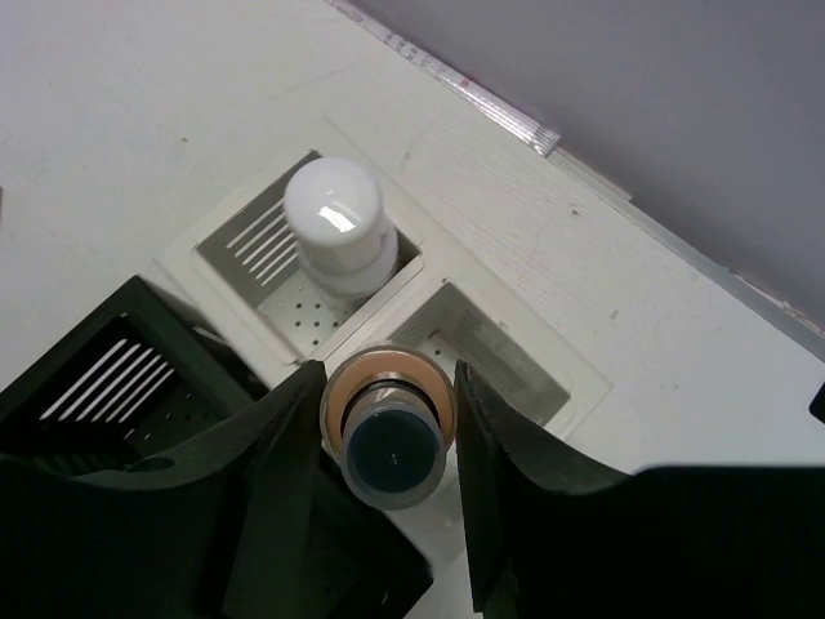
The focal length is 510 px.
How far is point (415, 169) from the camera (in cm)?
38.3
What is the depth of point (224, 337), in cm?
22.2
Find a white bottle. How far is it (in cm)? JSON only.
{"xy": [339, 222], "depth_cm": 17.5}
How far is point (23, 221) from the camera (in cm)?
37.5
